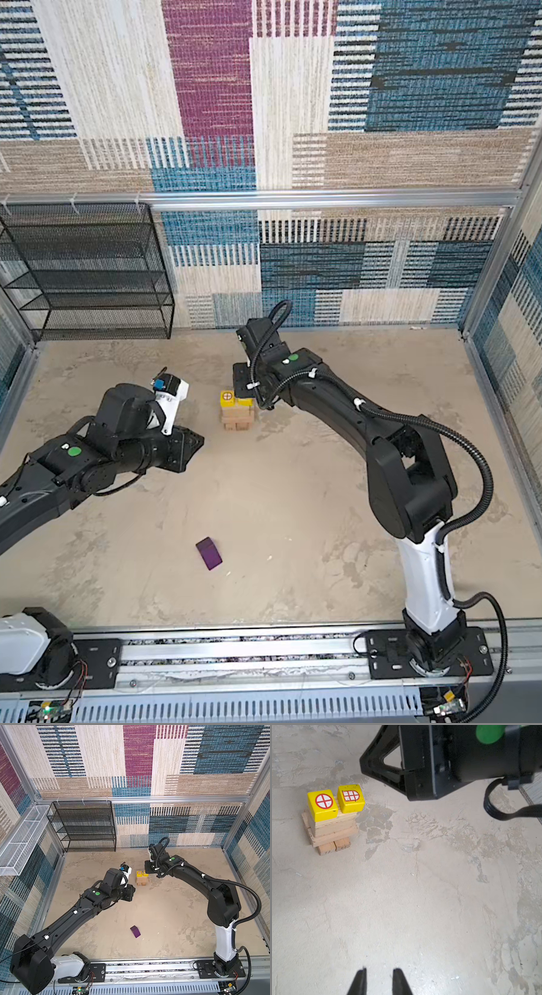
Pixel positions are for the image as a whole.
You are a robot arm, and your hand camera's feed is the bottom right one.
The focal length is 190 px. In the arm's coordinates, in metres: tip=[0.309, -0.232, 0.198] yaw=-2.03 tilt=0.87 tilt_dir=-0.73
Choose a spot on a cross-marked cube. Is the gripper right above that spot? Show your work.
Cross-marked cube: at (323, 805)
Where the gripper would land: (338, 942)
Error right in the image ≈ -0.036 m
Error up in the image ≈ 0.146 m
Image right, in the arm's axes = (cos(yaw), sin(yaw)) = (cos(-2.03), sin(-2.03)) = (-0.443, -0.896)
Image up, in the arm's axes = (-sin(yaw), cos(yaw)) = (0.896, -0.443)
Move = error right · image right + error up · image up = -0.036 · (-0.443, -0.896) + 0.146 · (0.896, -0.443) = (0.147, -0.032) m
Goal = tip + move = (0.309, -0.232) + (0.147, -0.032) = (0.456, -0.264) m
Distance to move = √(0.147² + (-0.032)²) = 0.150 m
Lined up (within 0.02 m)? 0.150 ≥ 0.02, so no
